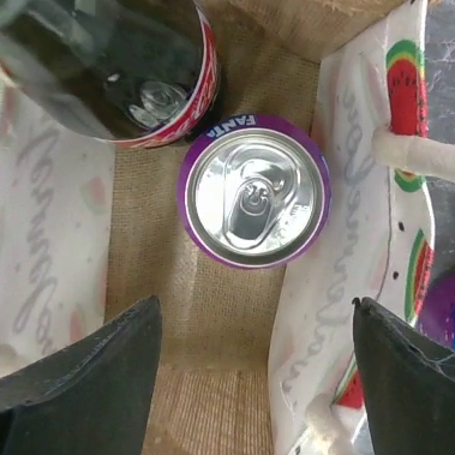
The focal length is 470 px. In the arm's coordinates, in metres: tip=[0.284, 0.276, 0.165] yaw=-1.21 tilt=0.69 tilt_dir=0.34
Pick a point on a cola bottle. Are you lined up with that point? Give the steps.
Cola bottle: at (113, 49)
Where the gripper would land if lowered vertically: (251, 238)
Offset right in the image ≈ -0.033 m
Offset up in the image ≈ 0.072 m
Image right, in the arm's axes = (cos(yaw), sin(yaw)) = (cos(-1.21), sin(-1.21)) = (0.353, -0.936)
Image up, in the arm's axes = (-sin(yaw), cos(yaw)) = (0.936, 0.353)
Move = offset right · image right + offset up · image up = -0.033 · (0.353, -0.936) + 0.072 · (0.936, 0.353) = (0.056, 0.056) m
Goal = tip + move = (0.284, 0.276) + (0.056, 0.056) = (0.340, 0.332) m
Length of the move = √(0.056² + 0.056²) = 0.079 m
Lined up (within 0.02 m)? 0.079 ≥ 0.02, so no
